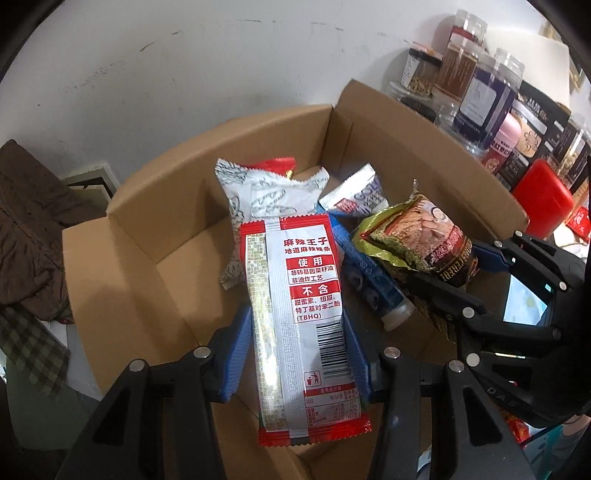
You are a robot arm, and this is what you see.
Q: What's the z-distance of pixel column 353, row 125 from the camera? (Unit: mm)
A: 199 millimeters
Q: Which is nearer to us in this shot, pixel column 416, row 161 or pixel column 103, row 265?
A: Pixel column 103, row 265
Q: Please tell me the depth of pixel column 369, row 354 as seen from the camera. (Unit: mm)
A: 77 millimeters
